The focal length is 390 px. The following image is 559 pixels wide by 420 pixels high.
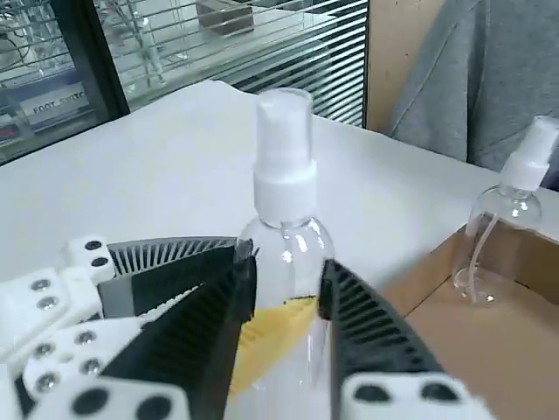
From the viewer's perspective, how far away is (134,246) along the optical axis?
160mm

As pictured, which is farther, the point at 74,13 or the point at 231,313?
the point at 74,13

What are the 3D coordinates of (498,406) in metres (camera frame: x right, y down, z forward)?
(0.136, 0.125, 0.252)

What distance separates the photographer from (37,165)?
520 millimetres

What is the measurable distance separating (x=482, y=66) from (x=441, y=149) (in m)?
0.104

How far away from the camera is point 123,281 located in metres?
0.142

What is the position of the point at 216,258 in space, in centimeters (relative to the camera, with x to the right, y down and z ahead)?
(-3.0, 2.1, 16.8)

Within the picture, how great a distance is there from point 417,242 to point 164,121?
16.28 inches

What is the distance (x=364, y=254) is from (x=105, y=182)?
1.065 ft

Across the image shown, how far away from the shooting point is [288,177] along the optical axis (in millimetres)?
118

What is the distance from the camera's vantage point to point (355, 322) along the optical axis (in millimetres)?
98

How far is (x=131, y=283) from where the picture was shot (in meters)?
0.144

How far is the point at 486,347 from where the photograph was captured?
0.929ft

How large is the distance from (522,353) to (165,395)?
0.288 metres

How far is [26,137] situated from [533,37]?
2.148ft

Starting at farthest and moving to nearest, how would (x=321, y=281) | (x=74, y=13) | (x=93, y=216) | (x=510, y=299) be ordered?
1. (x=74, y=13)
2. (x=93, y=216)
3. (x=510, y=299)
4. (x=321, y=281)

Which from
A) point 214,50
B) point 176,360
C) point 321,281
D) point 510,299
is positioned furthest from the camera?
point 214,50

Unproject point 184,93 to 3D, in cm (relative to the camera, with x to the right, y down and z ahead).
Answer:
(-17.2, -19.8, 66.8)

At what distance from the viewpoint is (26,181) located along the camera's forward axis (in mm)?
494

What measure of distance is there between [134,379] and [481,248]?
266 millimetres

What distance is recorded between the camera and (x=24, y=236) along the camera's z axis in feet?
1.363

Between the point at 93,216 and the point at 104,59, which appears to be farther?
the point at 104,59

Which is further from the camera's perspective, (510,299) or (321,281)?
(510,299)
